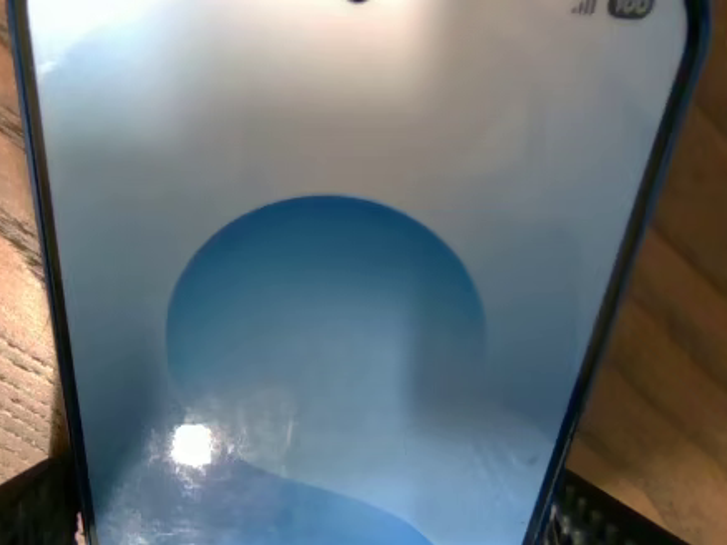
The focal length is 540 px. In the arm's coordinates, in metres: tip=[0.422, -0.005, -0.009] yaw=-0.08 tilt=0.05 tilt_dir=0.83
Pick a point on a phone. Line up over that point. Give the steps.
Phone: pixel (346, 176)
Where the gripper would land: (299, 490)
Gap right in the image ≈ 0.005 m
Gap up in the image ≈ 0.056 m
Image right, in the arm's axes = (cos(yaw), sin(yaw)) = (cos(-0.08), sin(-0.08)) = (0.997, -0.080)
Image up, in the arm's axes = (-sin(yaw), cos(yaw)) = (0.080, 0.997)
Move = gap right × image right + gap up × image up = 0.005 × (0.997, -0.080) + 0.056 × (0.080, 0.997) = (0.009, 0.055) m
Goal = tip + move = (0.422, -0.005) + (0.009, 0.055) = (0.431, 0.050) m
Length of the move = √(0.009² + 0.055²) = 0.056 m
Lined up before moving (within 0.02 m)? 0.056 ≥ 0.02, so no
